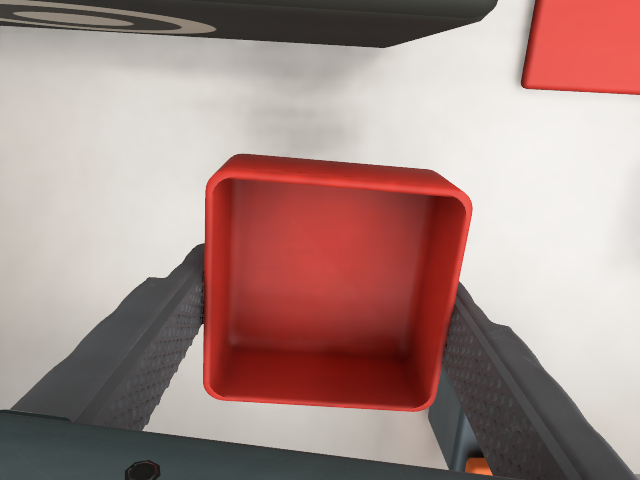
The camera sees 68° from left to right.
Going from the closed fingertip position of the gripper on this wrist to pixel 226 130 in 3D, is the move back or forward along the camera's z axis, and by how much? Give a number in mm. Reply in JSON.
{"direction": "forward", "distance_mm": 82}

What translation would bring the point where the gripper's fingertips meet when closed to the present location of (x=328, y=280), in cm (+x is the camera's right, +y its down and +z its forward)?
(0.1, -0.2, 0.0)

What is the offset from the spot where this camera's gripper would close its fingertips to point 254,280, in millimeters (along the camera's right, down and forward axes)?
(-31, -2, -1)

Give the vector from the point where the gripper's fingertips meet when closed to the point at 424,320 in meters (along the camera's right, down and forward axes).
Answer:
(0.041, 0.014, -0.010)

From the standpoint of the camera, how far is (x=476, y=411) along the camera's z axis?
0.142m

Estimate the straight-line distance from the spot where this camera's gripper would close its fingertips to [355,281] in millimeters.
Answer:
13

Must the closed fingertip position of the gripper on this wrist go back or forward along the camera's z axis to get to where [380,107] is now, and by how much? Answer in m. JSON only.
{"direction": "forward", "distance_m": 0.083}

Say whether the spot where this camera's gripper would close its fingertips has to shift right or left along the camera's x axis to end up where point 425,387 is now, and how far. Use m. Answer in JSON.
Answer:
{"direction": "right", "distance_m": 0.040}

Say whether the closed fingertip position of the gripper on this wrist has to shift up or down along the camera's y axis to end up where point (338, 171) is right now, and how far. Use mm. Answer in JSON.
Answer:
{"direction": "up", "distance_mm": 44}

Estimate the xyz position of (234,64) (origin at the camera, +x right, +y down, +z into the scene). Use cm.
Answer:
(-5.0, -10.3, 27.7)

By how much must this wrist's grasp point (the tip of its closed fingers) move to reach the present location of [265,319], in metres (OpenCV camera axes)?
(-0.027, 0.016, 0.005)

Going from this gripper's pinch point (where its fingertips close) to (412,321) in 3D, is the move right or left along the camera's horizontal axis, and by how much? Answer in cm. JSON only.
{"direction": "right", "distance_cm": 3.9}

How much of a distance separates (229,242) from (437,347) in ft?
0.305

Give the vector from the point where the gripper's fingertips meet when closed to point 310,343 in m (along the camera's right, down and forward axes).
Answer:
(-0.007, 0.027, 0.009)

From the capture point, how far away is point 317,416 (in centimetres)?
36.3

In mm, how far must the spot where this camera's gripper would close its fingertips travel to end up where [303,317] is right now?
18

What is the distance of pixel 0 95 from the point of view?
0.275 metres

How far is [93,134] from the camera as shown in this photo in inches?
11.22

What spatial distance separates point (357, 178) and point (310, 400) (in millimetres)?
88

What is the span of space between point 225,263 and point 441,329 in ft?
0.292
